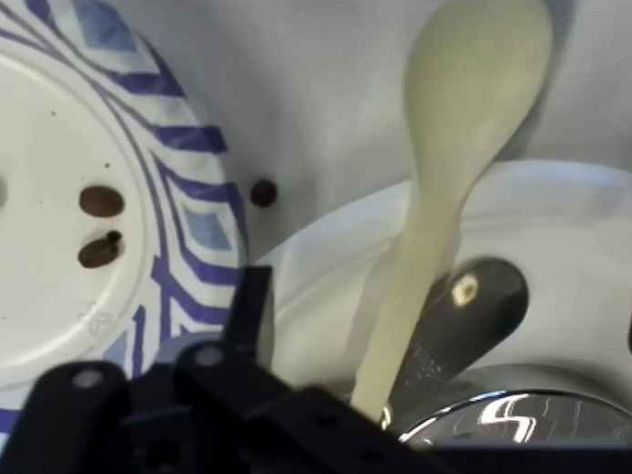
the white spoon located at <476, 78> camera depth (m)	0.18
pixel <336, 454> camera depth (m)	0.09
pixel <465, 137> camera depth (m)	0.19
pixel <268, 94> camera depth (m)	0.18
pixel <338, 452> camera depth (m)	0.09
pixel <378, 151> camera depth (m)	0.19
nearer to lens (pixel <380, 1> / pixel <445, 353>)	pixel <380, 1>
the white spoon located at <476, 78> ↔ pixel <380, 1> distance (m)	0.03
